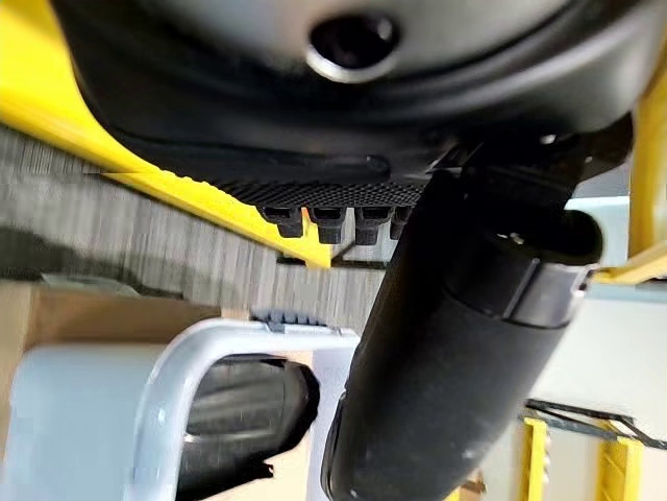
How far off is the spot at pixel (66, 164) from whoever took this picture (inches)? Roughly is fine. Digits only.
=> 20
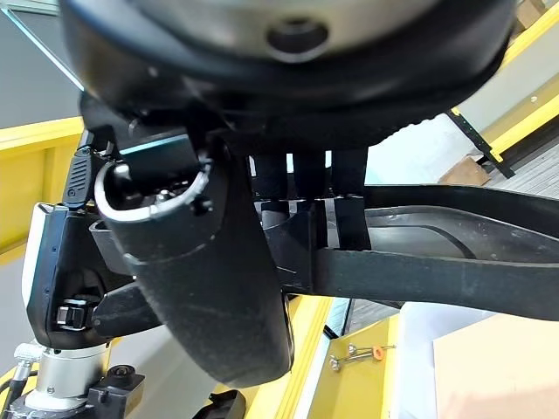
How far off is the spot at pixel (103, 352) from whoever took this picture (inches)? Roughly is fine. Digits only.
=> 9
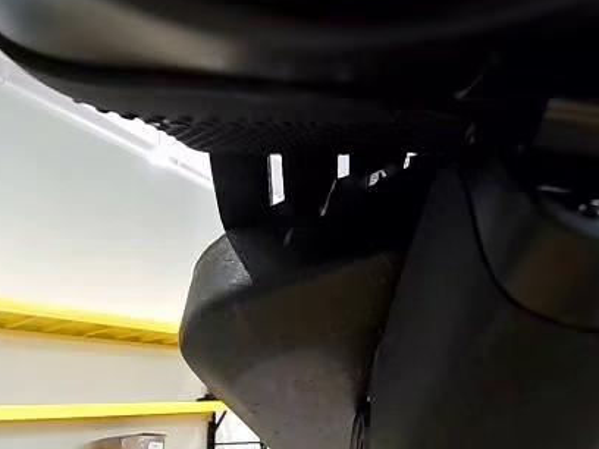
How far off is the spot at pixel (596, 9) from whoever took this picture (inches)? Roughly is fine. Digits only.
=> 2
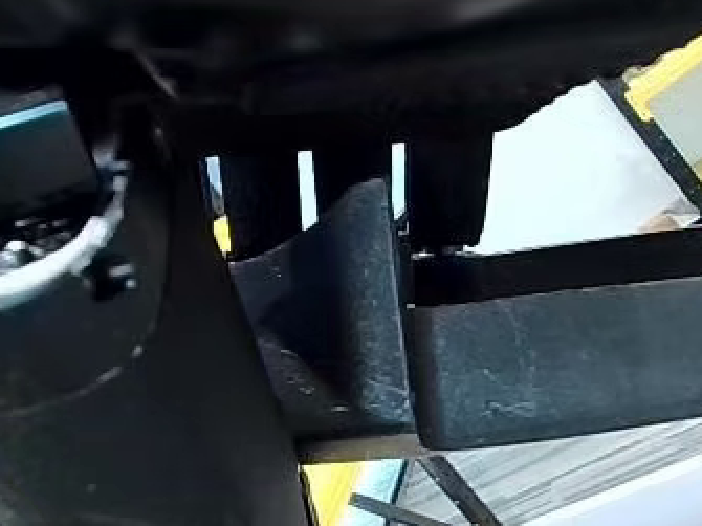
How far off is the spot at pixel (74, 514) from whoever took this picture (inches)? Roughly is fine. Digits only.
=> 2
